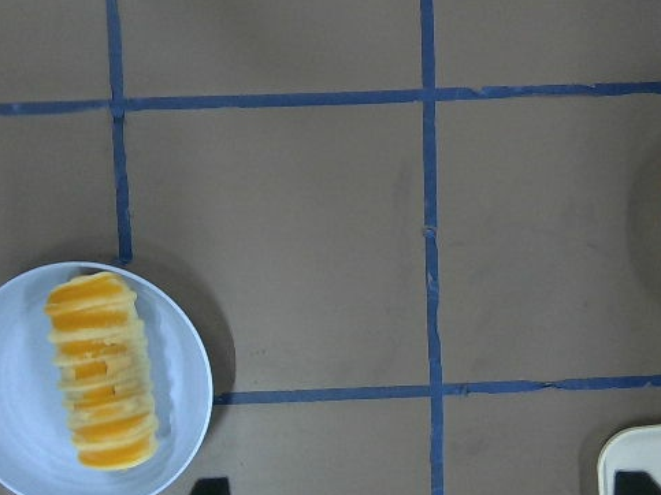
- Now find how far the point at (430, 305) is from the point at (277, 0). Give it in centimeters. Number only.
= 26.7
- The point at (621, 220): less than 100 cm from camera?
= Yep.
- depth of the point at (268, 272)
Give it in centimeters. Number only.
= 51.4
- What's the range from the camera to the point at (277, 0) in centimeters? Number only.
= 49.8
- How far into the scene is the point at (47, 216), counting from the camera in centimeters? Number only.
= 51.8
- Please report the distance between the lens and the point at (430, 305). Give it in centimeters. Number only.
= 51.0
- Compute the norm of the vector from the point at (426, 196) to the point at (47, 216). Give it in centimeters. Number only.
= 30.0
